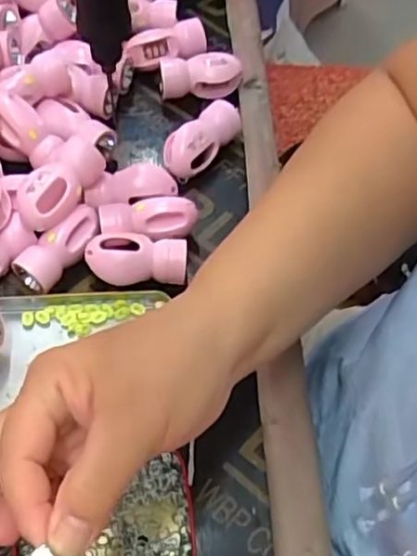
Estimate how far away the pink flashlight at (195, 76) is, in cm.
50.3
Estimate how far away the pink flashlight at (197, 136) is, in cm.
47.0
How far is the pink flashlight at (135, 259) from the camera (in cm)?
41.8
